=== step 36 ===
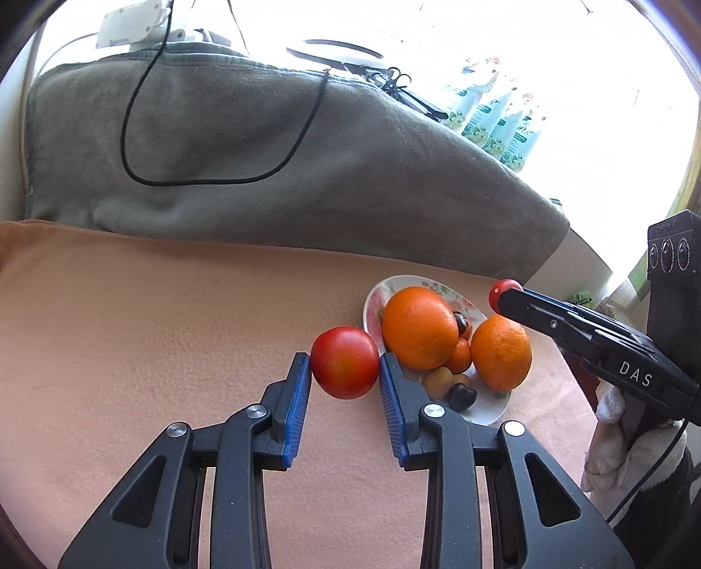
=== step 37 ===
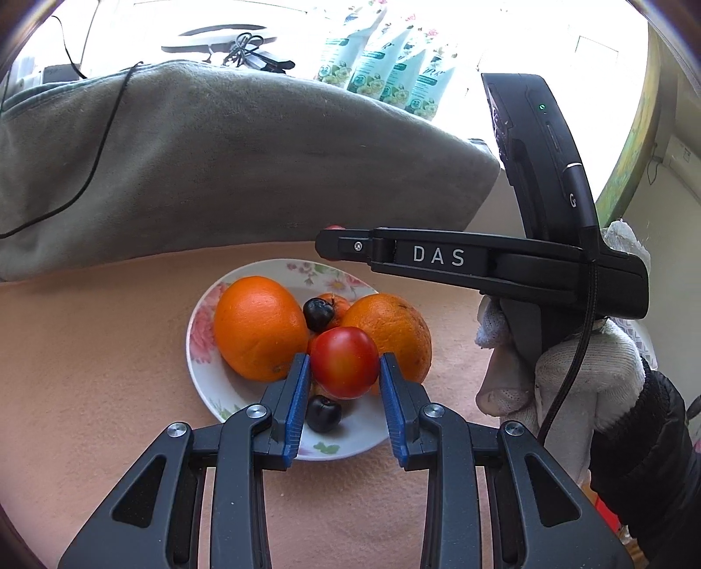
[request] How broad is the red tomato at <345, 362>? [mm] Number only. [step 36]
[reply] 29
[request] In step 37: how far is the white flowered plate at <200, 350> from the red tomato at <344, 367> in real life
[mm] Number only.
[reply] 112
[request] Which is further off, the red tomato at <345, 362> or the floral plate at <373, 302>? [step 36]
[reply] floral plate
